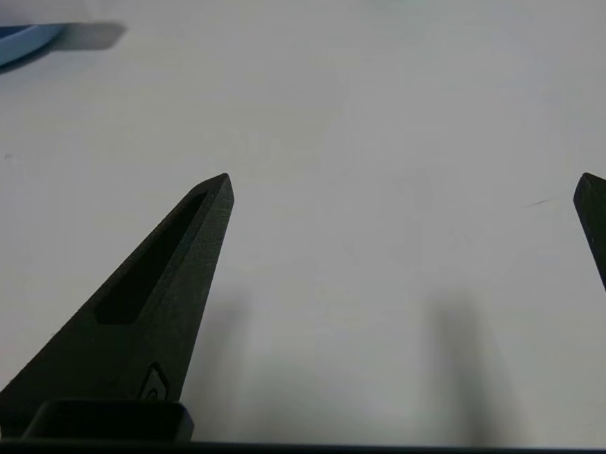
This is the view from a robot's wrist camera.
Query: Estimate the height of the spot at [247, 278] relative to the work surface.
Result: 0.0 in.
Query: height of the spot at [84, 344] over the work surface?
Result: 4.6 in.
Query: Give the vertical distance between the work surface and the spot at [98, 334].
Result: 4.6 in.
